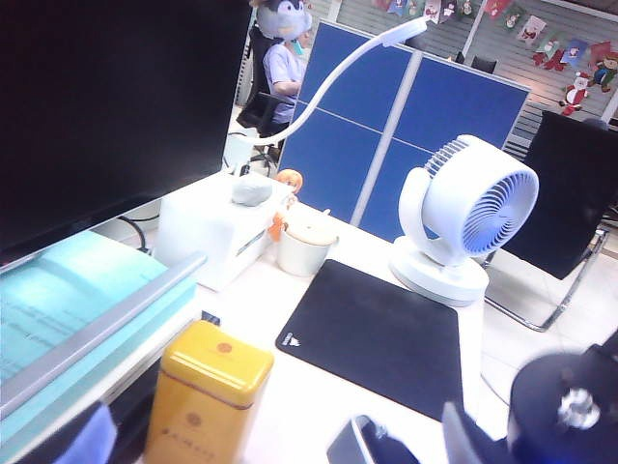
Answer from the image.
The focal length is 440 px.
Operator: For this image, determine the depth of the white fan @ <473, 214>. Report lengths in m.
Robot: 0.78
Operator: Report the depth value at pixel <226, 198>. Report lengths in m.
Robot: 0.69
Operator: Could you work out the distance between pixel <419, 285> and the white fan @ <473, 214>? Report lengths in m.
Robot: 0.17
